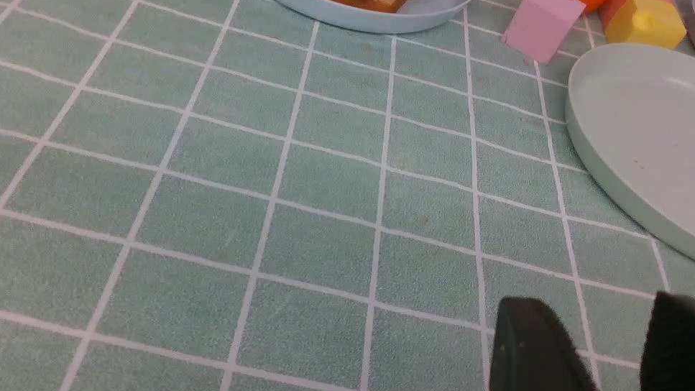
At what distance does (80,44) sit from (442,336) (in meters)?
0.243

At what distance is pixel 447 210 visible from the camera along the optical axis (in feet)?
1.130

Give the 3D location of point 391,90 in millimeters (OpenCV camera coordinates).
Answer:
(27, -66, 405)

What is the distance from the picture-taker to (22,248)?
0.845ft

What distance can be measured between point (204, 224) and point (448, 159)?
0.500 ft

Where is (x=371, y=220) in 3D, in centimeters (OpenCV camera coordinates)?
(1.2, 1.2, 32.3)

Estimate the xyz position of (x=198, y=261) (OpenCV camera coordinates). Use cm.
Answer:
(-6.3, 2.8, 27.6)

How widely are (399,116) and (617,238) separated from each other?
0.142m

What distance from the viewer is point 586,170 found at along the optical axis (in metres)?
0.397

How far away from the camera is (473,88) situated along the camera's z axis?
0.433 meters

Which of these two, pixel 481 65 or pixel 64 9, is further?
pixel 481 65

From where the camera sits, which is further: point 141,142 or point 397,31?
point 397,31

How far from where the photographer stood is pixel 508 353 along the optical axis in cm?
10.3

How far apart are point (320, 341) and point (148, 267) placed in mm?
77

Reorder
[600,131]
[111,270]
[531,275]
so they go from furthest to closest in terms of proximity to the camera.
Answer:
[600,131]
[531,275]
[111,270]

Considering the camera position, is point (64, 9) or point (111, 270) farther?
point (64, 9)

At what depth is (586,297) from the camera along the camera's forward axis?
0.329m

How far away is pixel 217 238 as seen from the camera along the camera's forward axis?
11.33 inches

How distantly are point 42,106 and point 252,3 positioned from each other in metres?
0.161

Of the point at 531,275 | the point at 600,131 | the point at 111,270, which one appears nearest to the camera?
the point at 111,270

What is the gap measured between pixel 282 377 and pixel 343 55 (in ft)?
0.753

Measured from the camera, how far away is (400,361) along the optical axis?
0.272m

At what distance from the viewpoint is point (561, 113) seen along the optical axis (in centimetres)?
43.6
